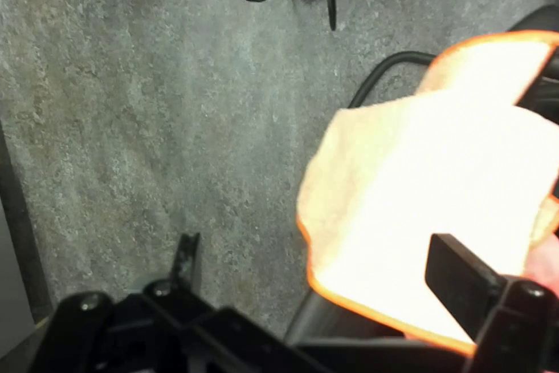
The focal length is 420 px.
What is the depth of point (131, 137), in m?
1.364
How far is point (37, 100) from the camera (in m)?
1.438
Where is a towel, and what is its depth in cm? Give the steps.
Position in the image: (432, 178)
Edge pixels: (349, 310), (547, 33)
Apparent span = √((547 − 349)² + (310 − 33)²) = 340 px
Real span ≈ 18.5 cm
Distance = focal length × real span / apparent span = 420 × 18.5 / 340 = 22.9 cm
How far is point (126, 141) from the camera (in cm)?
137.4
